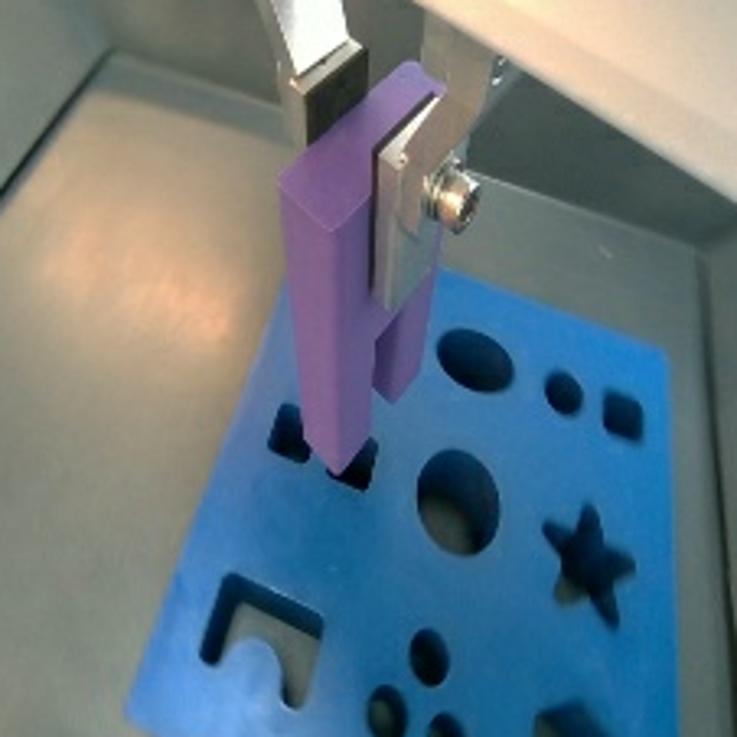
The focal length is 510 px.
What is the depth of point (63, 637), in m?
0.272
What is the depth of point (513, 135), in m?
0.409
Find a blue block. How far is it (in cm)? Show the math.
Location: (533, 441)
Endpoints: (197, 518), (670, 518)
Size in the image = 670 - 197 = 473 px
Physical size: about 24.1 cm
Depth = focal length * physical size / size in the image = 510 * 24.1 / 473 = 26.0 cm
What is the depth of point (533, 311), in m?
0.312
